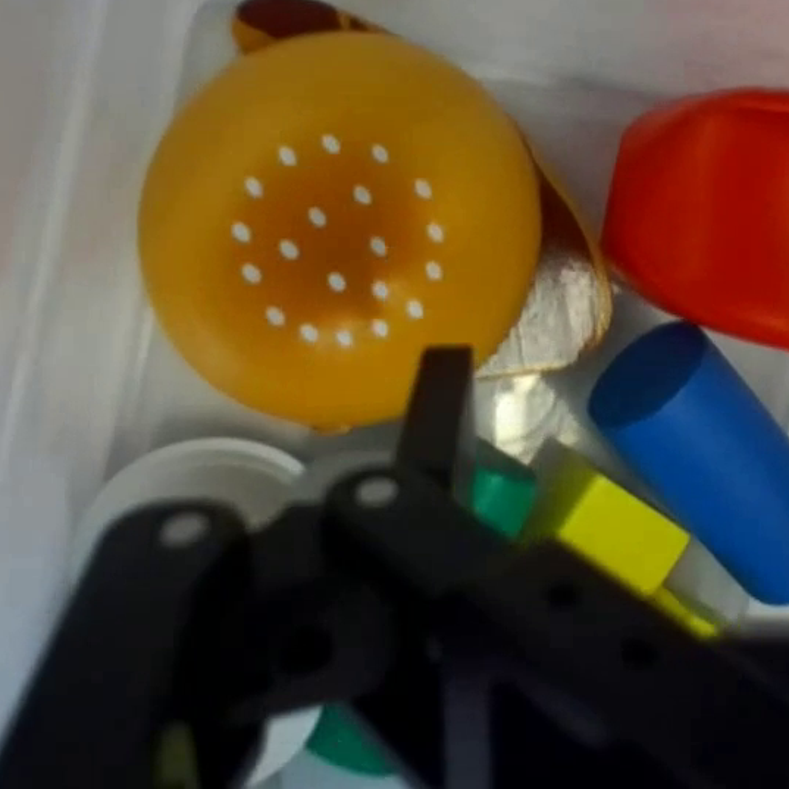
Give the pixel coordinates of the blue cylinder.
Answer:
(x=719, y=465)
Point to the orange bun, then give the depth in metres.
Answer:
(x=329, y=229), 0.178 m
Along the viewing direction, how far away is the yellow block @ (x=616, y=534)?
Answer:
0.223 m
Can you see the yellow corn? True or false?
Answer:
false
